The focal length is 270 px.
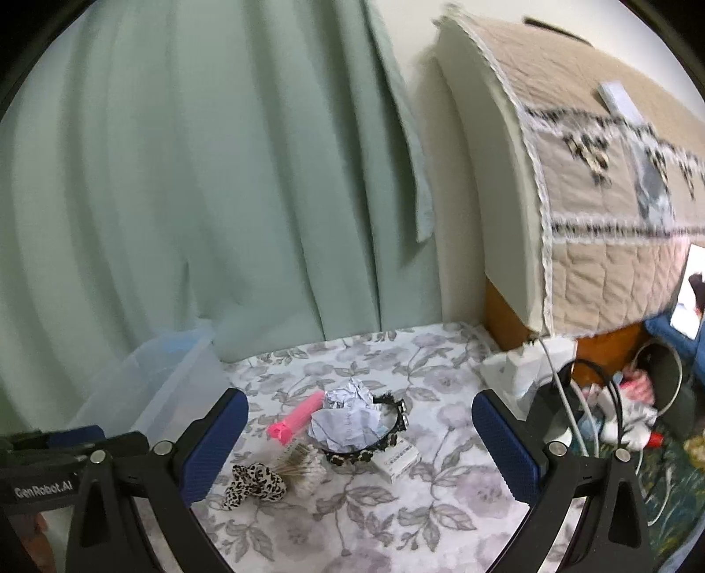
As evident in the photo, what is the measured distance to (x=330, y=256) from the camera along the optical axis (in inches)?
18.01

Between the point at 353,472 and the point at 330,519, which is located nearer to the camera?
the point at 330,519

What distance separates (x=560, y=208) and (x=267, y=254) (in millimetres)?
477

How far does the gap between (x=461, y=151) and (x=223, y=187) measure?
414 millimetres

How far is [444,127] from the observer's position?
1.173 ft

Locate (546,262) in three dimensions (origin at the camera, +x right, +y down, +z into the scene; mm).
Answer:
(234, -59, 271)

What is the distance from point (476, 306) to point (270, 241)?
422mm

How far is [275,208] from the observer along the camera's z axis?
45.7cm

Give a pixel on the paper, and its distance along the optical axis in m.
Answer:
(345, 418), 0.288 m

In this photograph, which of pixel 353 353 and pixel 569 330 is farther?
pixel 353 353

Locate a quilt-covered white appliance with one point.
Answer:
(595, 198)

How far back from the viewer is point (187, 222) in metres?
0.42

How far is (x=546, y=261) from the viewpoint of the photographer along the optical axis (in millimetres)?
271

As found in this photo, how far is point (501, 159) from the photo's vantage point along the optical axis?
27.4 cm

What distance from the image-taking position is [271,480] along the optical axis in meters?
0.25

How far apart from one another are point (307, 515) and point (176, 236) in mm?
557

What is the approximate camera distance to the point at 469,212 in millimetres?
417

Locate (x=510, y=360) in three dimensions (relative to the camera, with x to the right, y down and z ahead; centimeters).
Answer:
(18.5, 6.1, 28.6)

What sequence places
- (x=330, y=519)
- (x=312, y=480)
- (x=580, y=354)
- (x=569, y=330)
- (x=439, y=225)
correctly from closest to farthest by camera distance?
(x=330, y=519)
(x=312, y=480)
(x=569, y=330)
(x=580, y=354)
(x=439, y=225)
